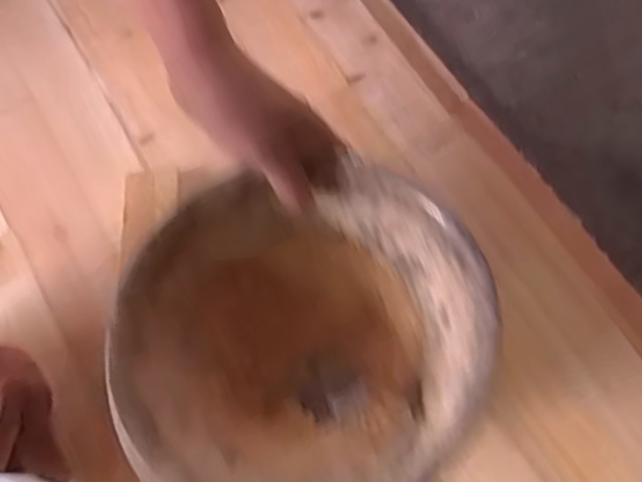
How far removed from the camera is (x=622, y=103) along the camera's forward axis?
0.604m

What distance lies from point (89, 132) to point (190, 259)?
206mm

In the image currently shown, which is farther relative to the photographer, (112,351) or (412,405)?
(412,405)

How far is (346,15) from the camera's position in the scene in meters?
0.623

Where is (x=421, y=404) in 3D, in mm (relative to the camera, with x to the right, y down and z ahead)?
(75, 117, 470)

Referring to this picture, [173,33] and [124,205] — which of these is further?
[124,205]

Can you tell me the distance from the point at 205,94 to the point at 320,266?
17.2 cm

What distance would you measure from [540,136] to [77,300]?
427mm

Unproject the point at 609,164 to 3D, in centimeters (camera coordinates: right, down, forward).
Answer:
(27.4, -7.1, 57.2)

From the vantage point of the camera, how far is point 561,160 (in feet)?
1.903

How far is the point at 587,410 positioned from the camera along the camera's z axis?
1.582ft

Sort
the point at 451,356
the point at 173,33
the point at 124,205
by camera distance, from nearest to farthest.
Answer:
the point at 173,33 → the point at 451,356 → the point at 124,205

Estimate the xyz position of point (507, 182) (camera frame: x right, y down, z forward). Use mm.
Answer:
(170, -53, 560)

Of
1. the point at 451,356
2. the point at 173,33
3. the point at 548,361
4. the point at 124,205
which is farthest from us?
the point at 124,205

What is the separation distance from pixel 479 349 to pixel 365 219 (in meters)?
0.137

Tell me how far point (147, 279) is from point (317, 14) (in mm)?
327

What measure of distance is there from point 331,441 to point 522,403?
14.8 cm

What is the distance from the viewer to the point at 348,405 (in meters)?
0.483

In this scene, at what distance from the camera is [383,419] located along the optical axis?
1.545 ft

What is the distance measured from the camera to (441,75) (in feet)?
2.000

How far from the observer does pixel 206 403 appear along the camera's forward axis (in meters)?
0.469

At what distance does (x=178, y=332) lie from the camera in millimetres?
471

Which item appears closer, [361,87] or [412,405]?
[412,405]
